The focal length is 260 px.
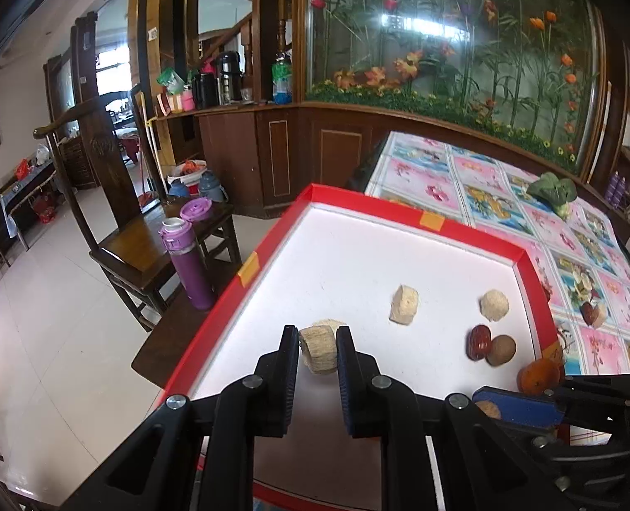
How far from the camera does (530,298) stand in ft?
0.612

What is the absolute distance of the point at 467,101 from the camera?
0.988 m

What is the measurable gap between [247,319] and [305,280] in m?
0.056

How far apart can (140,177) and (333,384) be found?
3.071 metres

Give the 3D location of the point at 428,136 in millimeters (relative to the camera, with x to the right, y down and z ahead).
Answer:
(572, -610, 1104)

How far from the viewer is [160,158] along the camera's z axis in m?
1.629

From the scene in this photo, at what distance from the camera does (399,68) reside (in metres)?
0.977

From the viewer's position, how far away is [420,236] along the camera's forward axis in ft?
0.838

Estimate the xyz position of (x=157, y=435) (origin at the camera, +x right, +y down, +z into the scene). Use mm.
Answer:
(-44, 50, 48)

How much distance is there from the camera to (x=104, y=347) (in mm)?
840

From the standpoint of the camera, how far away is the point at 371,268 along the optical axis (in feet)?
0.703

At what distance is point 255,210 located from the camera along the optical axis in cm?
159.8

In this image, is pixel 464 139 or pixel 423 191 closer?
pixel 423 191

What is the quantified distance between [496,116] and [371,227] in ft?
4.460

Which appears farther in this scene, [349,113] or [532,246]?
[349,113]

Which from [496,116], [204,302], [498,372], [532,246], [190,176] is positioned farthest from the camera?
[190,176]

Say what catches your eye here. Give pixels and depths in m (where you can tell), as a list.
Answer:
- leafy vegetable (551, 191)
- red-rimmed white tray (361, 200): 0.261 m
- purple flask (187, 264): 0.431 m

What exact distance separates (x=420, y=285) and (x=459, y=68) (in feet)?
4.499
